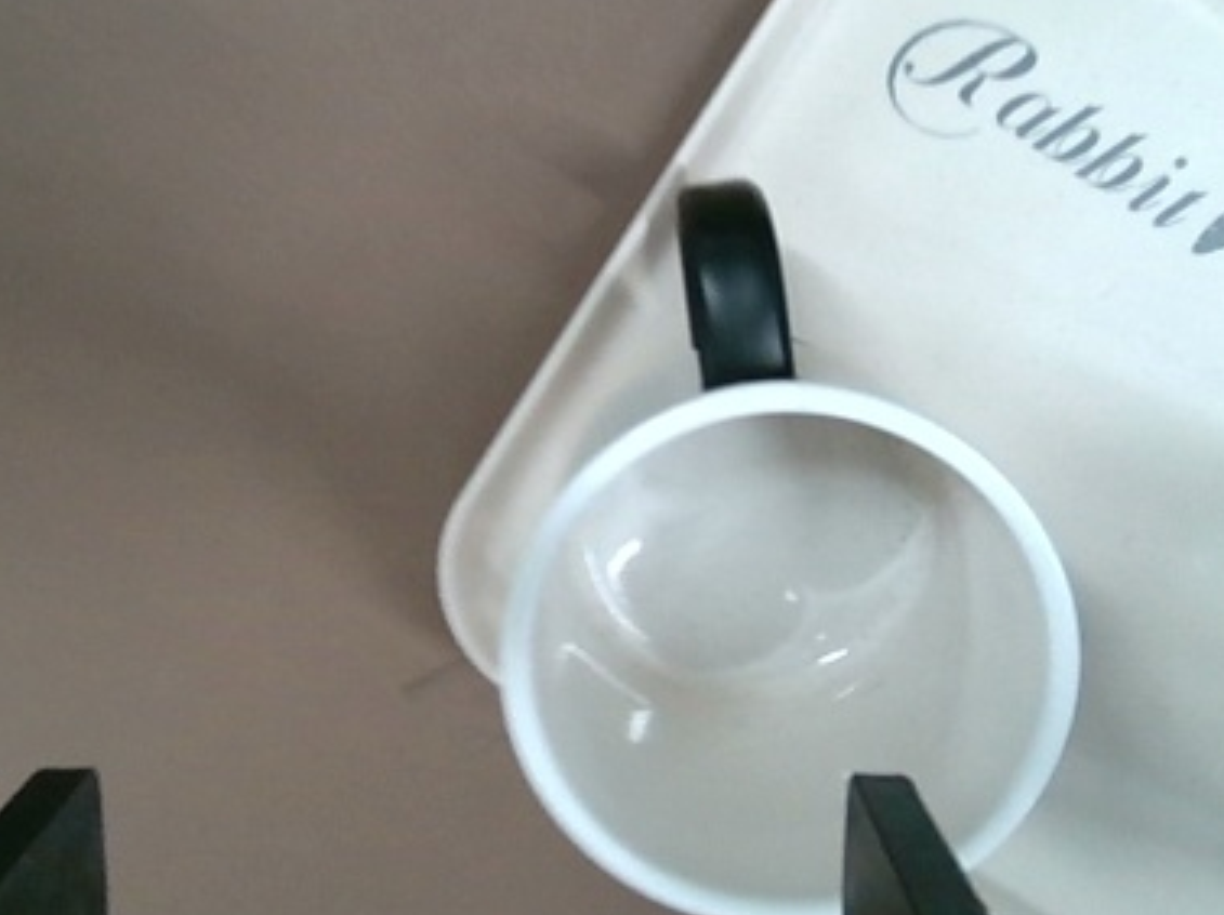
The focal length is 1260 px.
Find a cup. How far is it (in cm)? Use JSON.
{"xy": [784, 595], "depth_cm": 29.4}
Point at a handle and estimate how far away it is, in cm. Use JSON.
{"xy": [725, 225], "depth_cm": 21.7}
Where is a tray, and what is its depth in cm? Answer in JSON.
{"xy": [1121, 206], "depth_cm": 27.5}
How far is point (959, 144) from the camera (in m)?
0.275
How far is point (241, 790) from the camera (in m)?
0.317
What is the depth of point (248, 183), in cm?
29.1
